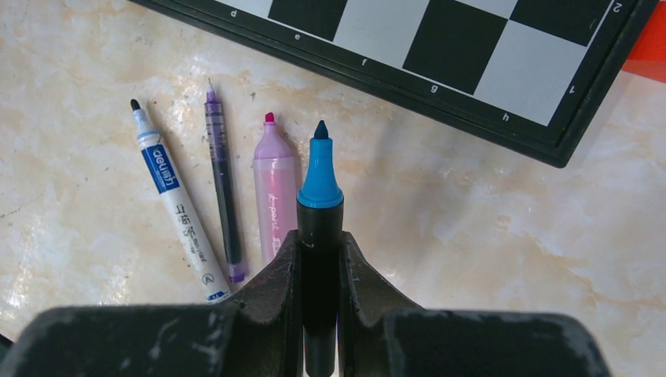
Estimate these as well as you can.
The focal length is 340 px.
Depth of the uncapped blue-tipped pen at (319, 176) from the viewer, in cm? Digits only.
11.2
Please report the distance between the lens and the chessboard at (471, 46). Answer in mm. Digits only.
154
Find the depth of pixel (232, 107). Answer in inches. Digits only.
7.9
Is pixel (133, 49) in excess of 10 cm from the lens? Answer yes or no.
yes
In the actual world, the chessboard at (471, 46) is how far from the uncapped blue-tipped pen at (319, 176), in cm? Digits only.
10.0
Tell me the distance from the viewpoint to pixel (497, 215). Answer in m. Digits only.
0.184
